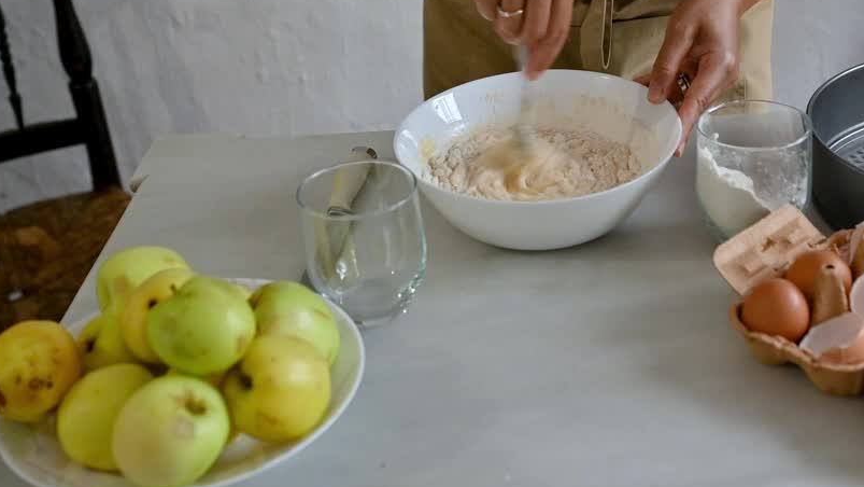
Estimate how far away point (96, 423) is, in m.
0.720
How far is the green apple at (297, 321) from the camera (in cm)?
78.5
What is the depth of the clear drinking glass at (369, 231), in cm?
90.9
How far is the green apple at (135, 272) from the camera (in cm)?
82.9
